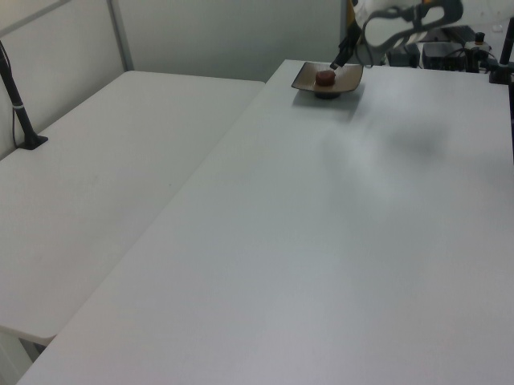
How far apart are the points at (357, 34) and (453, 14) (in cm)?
34.4
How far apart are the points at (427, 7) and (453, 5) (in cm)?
5.8
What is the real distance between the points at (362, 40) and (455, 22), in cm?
34.0
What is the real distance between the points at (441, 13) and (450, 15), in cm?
2.0
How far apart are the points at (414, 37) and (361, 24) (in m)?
0.17
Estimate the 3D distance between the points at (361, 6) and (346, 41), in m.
0.12
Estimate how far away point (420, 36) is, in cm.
125.5
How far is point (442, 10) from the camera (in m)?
1.08
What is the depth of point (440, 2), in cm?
107.6
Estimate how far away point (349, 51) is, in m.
1.40
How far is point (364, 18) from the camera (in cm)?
132.2
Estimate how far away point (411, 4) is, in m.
1.23
